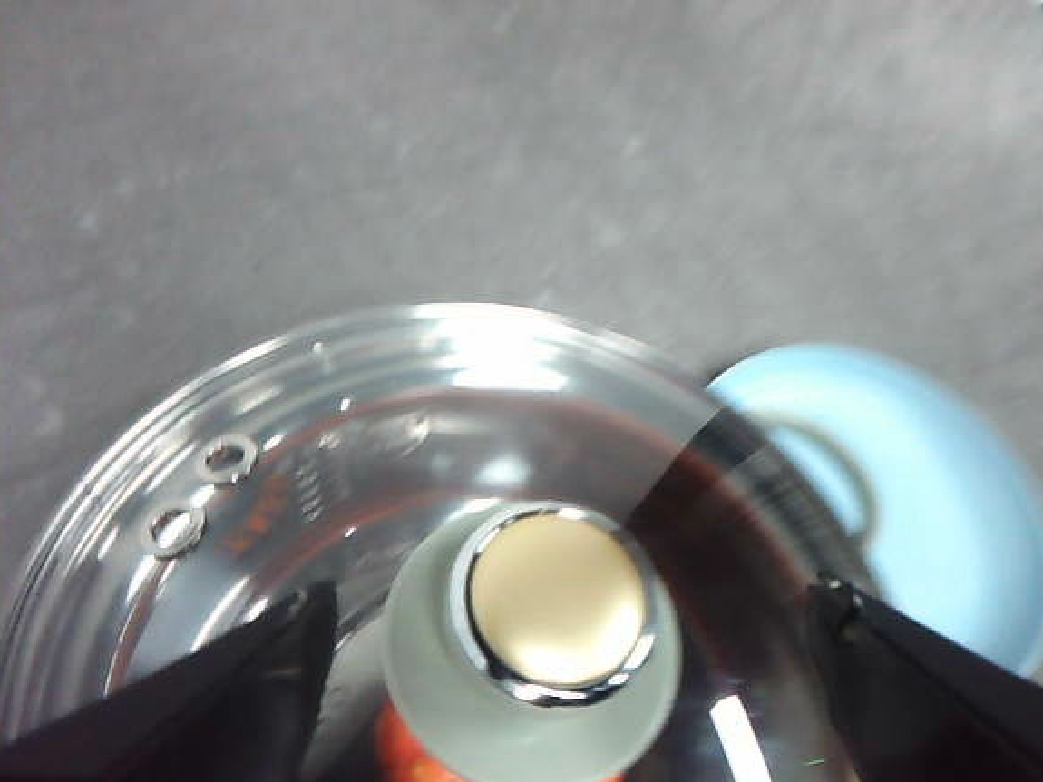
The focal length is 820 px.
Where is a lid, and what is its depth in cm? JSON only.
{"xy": [532, 726], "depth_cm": 18.7}
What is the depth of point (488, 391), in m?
0.29
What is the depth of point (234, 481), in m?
0.26
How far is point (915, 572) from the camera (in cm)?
43.3
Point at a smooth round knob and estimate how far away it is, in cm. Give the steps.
Location: (555, 581)
Endpoints: (468, 600), (646, 600)
Apparent span = 646 - 468 = 178 px
Physical span: about 3.9 cm
Distance = focal length * physical span / apparent span = 820 * 3.9 / 178 = 18.0 cm
